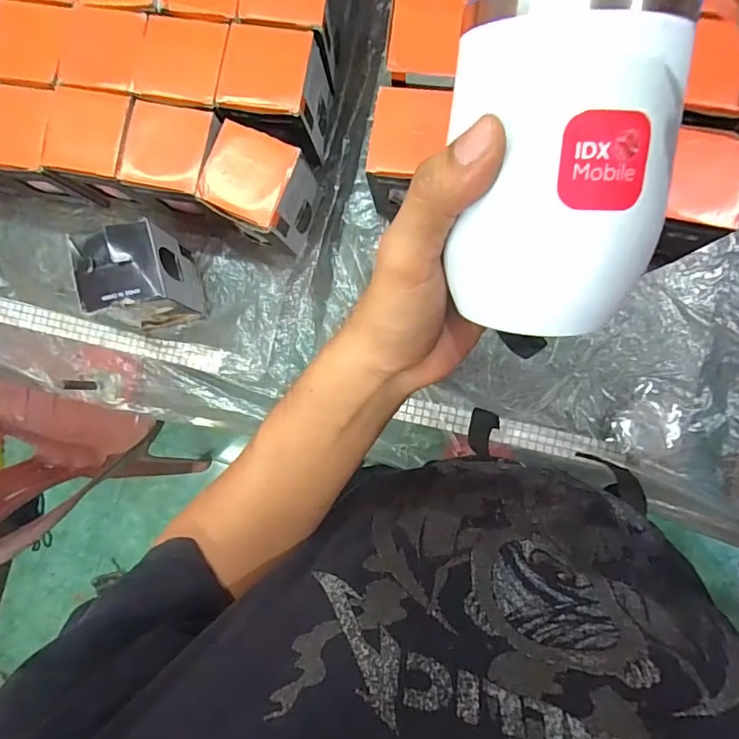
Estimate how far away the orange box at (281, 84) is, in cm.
57.1
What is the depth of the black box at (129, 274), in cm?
58.4
